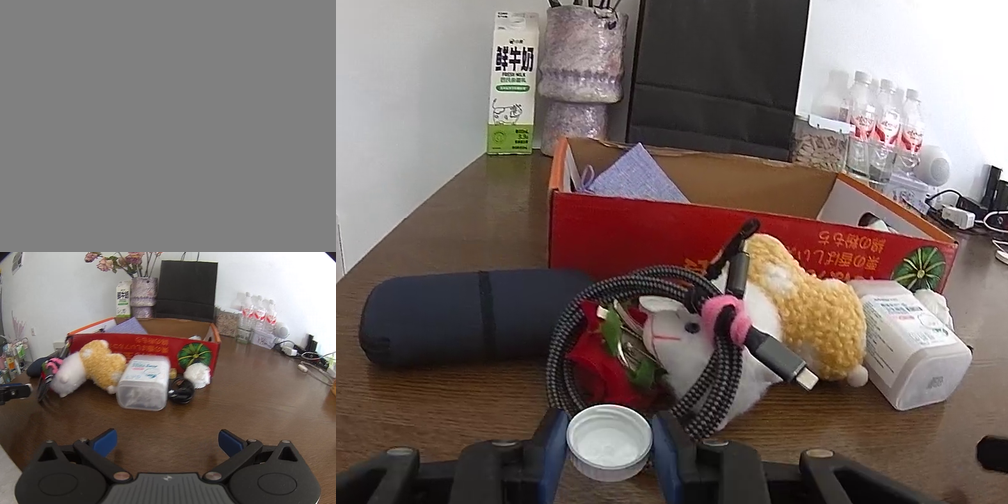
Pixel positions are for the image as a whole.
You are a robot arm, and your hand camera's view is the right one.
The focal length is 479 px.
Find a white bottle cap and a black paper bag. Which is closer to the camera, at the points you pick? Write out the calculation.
White bottle cap: pixel (609, 454), depth ≈ 12.9 cm
Black paper bag: pixel (717, 74), depth ≈ 65.9 cm
Depths: 12.9 < 65.9
Closer to the camera: white bottle cap
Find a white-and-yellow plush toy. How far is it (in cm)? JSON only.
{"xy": [807, 311], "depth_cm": 23.8}
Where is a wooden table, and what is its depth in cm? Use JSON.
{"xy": [360, 400], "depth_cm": 21.1}
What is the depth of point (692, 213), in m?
0.294
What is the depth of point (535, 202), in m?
0.512
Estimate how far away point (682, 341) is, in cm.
21.0
